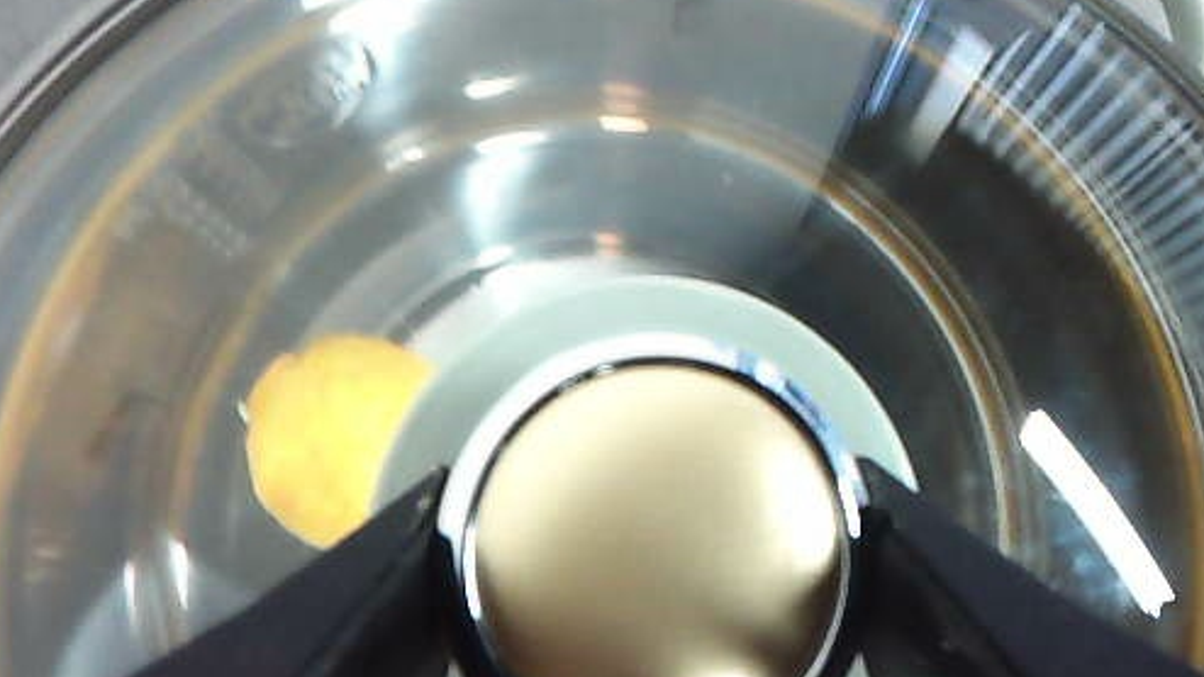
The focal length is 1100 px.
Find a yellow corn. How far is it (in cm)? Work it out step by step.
Position in the image: (332, 434)
Edge pixels: (279, 522), (361, 334)
Apparent size = √((361 - 279)² + (522 - 334)²) = 205 px
Real size ≈ 4.3 cm
Distance = focal length × real size / apparent size = 1100 × 4.3 / 205 = 23.1 cm
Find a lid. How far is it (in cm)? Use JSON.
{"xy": [661, 8], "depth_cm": 19.4}
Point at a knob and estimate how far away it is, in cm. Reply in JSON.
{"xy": [649, 556], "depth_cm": 10.5}
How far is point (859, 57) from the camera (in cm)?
19.5
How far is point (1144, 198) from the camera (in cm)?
18.6
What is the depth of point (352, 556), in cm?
10.4
